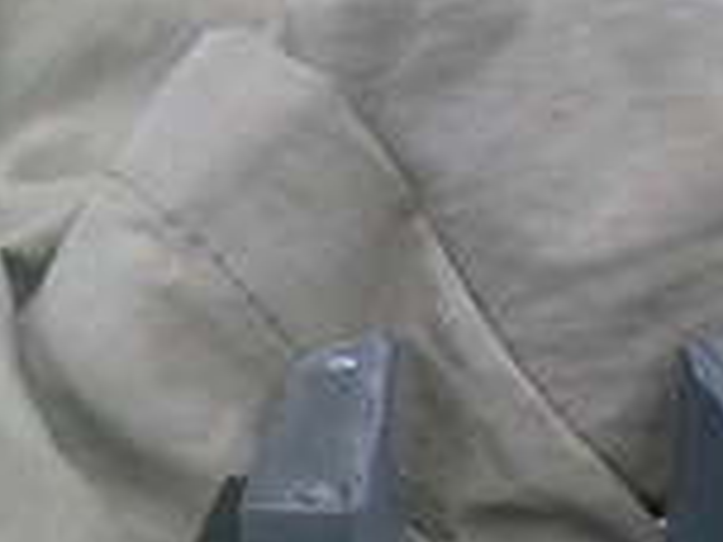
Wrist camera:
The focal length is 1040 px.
Q1. Hey, which is nearer the camera, the spot at pixel (87,159) or the spot at pixel (140,187)?
A1. spot at pixel (140,187)

Q2. Please report the distance between the lens and the spot at pixel (45,164). Report lengths in cm. Digits only.
A2. 17.0

Q3. In this photo, does the spot at pixel (254,187) lie less than 9 centimeters from the point the shot was taken from? Yes or no?
A3. No.

Q4. Please determine how far apart the spot at pixel (254,187) and the spot at pixel (164,316) are. Report lengths in cm. Digits only.
A4. 2.2

